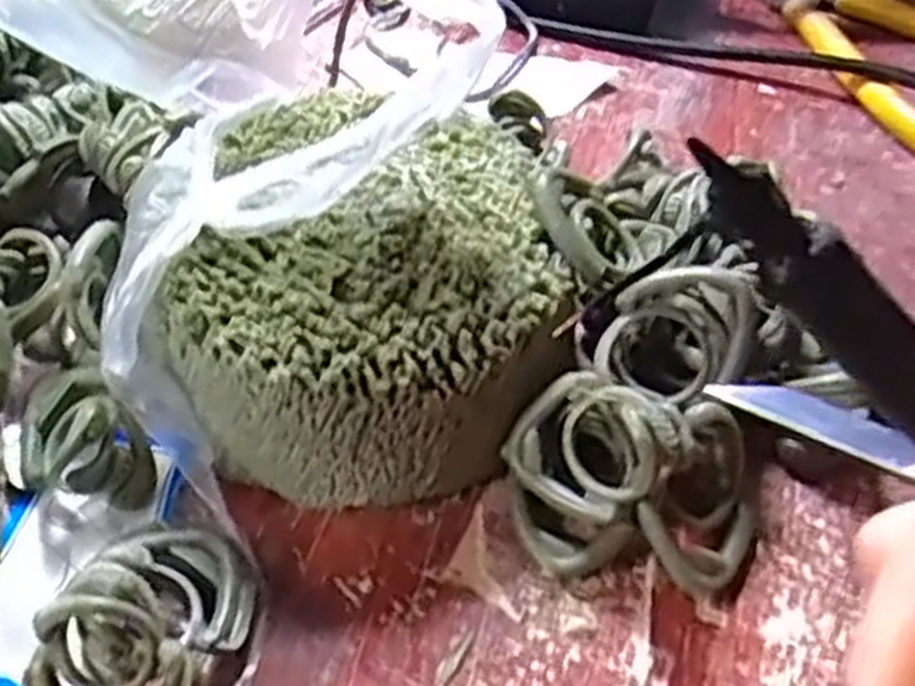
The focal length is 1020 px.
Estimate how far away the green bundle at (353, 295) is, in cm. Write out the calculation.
Edge pixels: (158, 290), (578, 290)
Actual size ≈ 10.2 cm
Size in the image = 578 - 158 = 420 px
Distance = focal length * actual size / size in the image = 1020 * 10.2 / 420 = 24.8 cm
